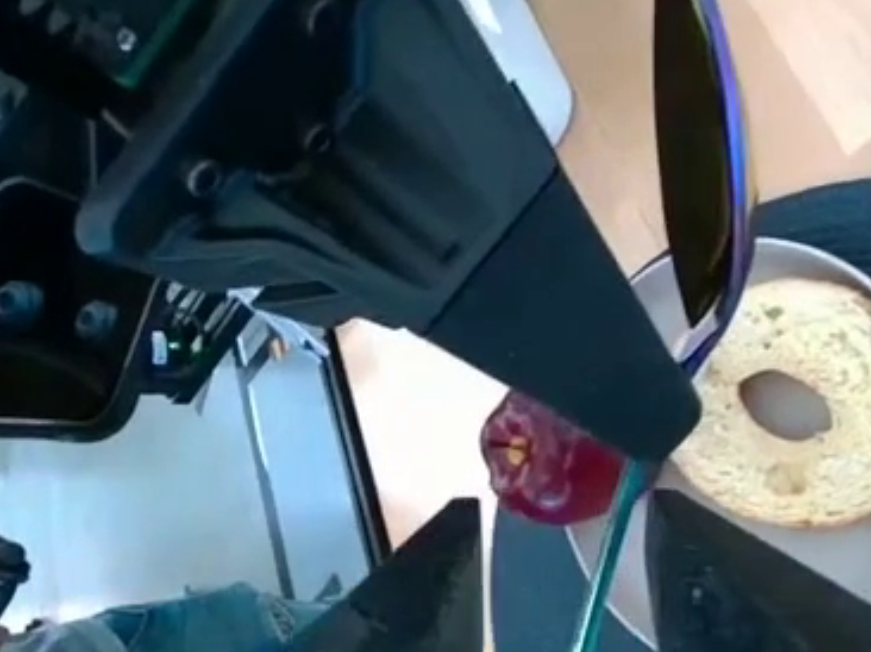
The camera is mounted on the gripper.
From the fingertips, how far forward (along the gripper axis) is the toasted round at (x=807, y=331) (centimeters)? 20.2
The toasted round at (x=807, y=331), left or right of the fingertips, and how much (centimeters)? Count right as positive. 11.9
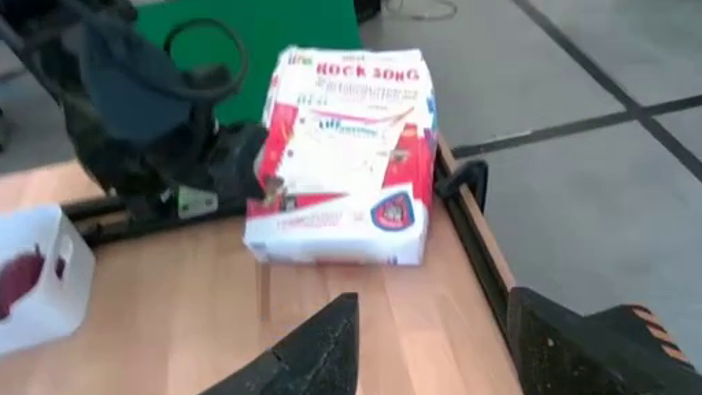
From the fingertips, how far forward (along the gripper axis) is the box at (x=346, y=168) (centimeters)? 40.4
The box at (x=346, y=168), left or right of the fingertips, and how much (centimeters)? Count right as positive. -5.6
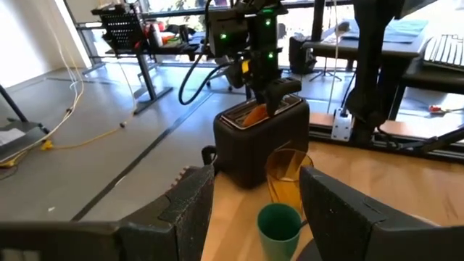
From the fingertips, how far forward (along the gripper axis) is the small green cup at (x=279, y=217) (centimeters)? 26.1
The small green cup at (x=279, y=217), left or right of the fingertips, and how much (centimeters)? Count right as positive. 7.3
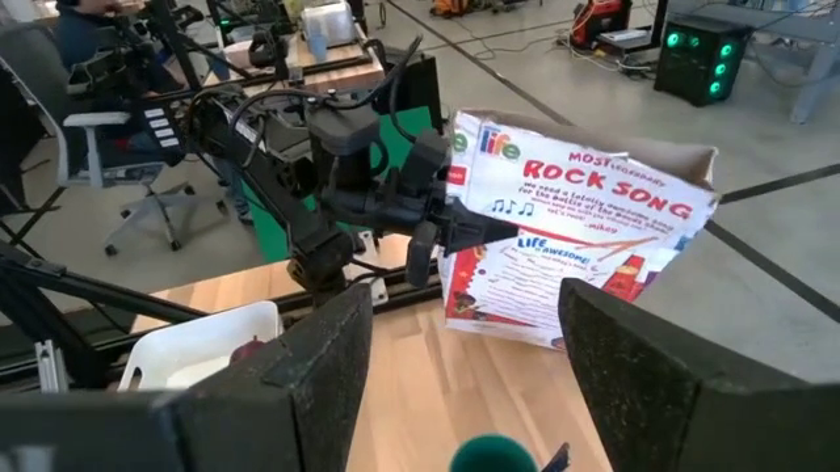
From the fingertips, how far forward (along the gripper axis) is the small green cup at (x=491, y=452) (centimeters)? 20.3
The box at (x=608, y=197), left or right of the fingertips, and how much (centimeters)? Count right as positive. 15.5
